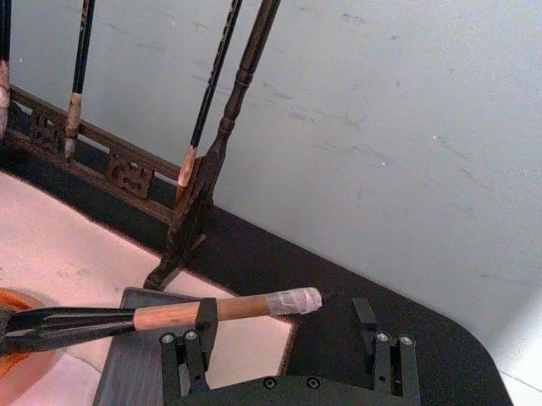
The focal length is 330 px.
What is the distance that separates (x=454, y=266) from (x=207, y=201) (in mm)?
333

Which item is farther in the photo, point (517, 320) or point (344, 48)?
point (517, 320)

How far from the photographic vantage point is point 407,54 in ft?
1.193

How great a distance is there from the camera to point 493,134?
1.207 ft

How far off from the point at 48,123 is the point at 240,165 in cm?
22.8

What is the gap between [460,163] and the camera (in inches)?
15.27

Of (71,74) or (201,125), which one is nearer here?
(201,125)

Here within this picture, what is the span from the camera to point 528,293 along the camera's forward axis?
1.370 ft

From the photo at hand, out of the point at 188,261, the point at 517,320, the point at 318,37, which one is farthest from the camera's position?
the point at 517,320

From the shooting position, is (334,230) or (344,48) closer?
(344,48)

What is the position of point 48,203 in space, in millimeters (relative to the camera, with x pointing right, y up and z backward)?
(-239, 0, -359)

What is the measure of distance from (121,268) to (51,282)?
58mm

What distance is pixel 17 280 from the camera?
10.59 inches

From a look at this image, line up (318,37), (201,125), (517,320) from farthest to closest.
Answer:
(517,320)
(318,37)
(201,125)

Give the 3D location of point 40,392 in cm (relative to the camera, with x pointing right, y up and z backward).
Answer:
(-14.3, -11.9, -20.7)

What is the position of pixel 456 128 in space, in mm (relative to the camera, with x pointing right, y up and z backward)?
(213, 85, -376)

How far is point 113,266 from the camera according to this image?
0.317 meters

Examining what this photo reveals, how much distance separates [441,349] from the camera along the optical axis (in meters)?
0.384

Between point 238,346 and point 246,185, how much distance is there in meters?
0.239

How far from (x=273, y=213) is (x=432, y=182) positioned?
210mm

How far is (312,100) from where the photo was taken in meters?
0.410

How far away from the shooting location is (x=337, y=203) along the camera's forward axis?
0.448 meters

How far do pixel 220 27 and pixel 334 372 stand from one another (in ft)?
1.332
